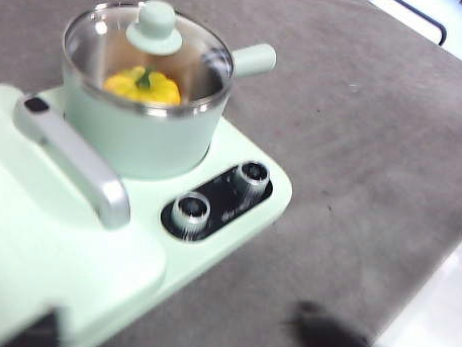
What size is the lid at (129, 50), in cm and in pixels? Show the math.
True size ≈ 15.5 cm
Opposite edges: (64, 35), (231, 75)
Size in pixels = √((231 - 64)² + (75 - 35)²) = 172 px
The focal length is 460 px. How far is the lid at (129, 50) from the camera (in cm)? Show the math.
Depth = focal length · true size / size in pixels = 460 · 15.5 / 172 = 41.5 cm
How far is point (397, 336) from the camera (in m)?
0.518
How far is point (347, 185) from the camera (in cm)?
57.3
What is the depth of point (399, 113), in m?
0.691
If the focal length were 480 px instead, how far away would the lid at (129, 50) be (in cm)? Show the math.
Depth = focal length · true size / size in pixels = 480 · 15.5 / 172 = 43.3 cm
